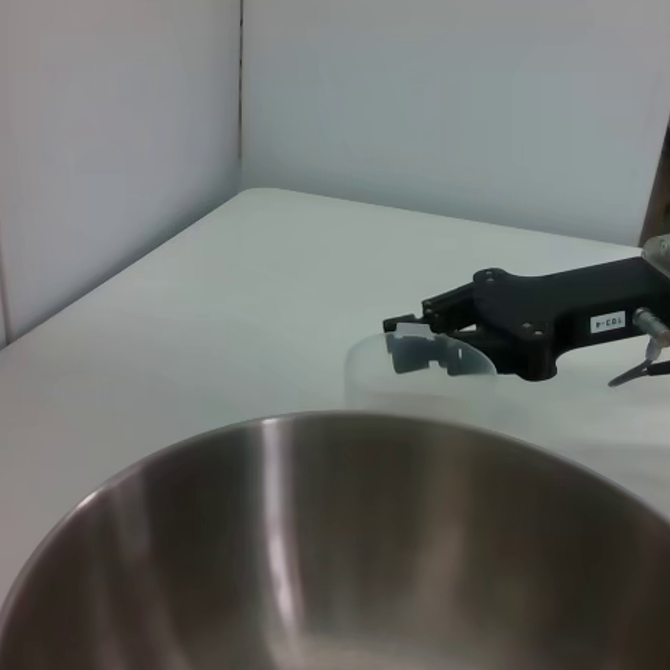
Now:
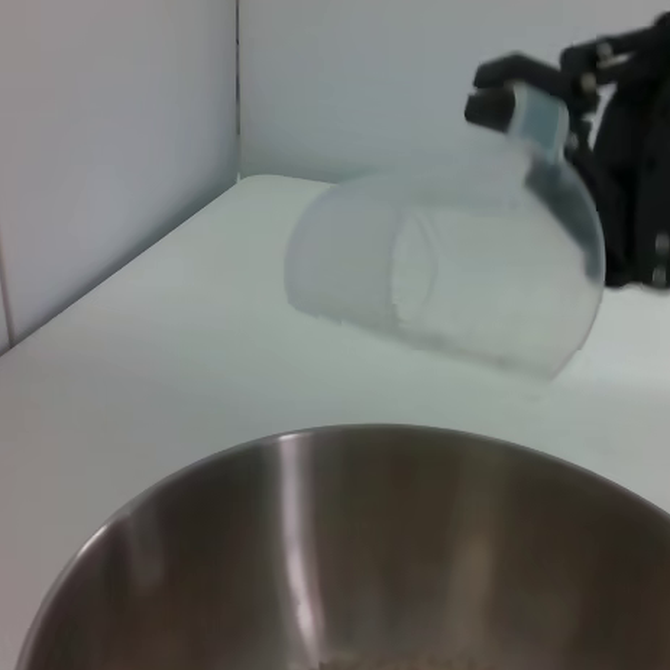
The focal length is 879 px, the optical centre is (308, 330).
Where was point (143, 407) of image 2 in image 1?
[136, 402]
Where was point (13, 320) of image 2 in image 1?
[11, 319]
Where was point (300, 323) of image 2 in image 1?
[292, 327]
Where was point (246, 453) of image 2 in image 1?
[231, 435]
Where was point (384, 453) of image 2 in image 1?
[363, 440]
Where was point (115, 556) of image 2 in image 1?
[100, 526]
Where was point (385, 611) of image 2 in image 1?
[362, 594]
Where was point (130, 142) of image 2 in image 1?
[132, 150]
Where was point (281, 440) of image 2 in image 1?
[264, 424]
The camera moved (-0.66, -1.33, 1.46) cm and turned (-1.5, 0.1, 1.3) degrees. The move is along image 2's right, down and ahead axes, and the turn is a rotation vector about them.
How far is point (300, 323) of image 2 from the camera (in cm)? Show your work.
In image 1: (292, 327)
Lens distortion: small
Corrected for the turn = (292, 327) rotated by (1.5, -0.1, -1.3) degrees = (290, 304)
Shift in y = 304 - 323 = -19 px
Pixels from centre = 304 - 330 = -26 px
Depth = (focal length * move down - pixels from centre * move ahead) / shift = (879 * (-1.33) - (-26) * 1.46) / (-19) = (-1169.07 - (-37.96)) / (-19) = -1131.11 / (-19) = 59.5 cm
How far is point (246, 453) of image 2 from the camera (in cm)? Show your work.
In image 1: (231, 435)
Lens distortion: small
Corrected for the turn = (231, 435) rotated by (1.5, -0.1, -1.3) degrees = (232, 413)
Shift in y = 413 - 453 = -40 px
Pixels from centre = 413 - 330 = 83 px
Depth = (focal length * move down - pixels from centre * move ahead) / shift = (879 * (-1.33) - 83 * 1.46) / (-40) = (-1169.07 - 121.18) / (-40) = -1290.25 / (-40) = 32.3 cm
